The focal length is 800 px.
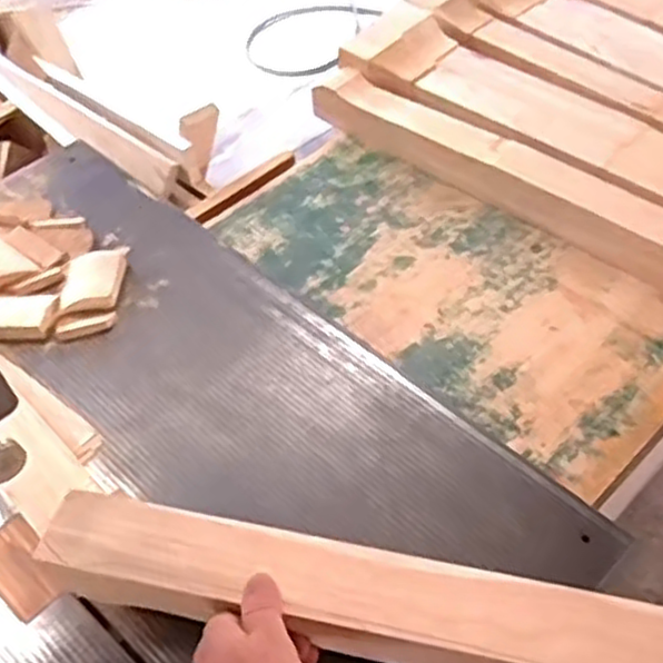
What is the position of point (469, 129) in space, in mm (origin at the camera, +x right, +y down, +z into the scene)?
(192, -270, 1096)

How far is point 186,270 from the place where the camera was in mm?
854

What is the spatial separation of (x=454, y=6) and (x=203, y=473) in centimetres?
89.5

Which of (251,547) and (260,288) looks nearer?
(251,547)

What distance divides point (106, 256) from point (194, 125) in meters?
0.319

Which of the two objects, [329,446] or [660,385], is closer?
[329,446]

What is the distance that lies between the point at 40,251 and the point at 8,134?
1.730 ft

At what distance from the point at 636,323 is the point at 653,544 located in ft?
2.746

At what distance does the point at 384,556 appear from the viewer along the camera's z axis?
0.556 meters

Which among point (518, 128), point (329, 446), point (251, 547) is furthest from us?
point (518, 128)

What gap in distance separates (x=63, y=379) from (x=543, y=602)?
48.0 centimetres

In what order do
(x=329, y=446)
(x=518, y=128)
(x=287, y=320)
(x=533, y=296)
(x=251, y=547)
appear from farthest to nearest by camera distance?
(x=518, y=128) > (x=533, y=296) > (x=287, y=320) > (x=329, y=446) > (x=251, y=547)

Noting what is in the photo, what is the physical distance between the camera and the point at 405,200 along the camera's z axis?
110.5cm

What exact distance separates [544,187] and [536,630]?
0.639 metres

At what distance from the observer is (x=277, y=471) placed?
68.5 cm

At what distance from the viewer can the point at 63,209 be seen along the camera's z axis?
3.003 ft

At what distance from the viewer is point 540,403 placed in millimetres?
858

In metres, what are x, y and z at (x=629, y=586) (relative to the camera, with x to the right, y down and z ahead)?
(0.594, 0.508, 1.509)

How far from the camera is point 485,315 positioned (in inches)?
37.14

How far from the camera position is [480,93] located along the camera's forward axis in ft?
3.767

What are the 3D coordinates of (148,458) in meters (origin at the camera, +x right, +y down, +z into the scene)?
(-0.156, 0.112, 0.700)

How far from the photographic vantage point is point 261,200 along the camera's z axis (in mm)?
1100
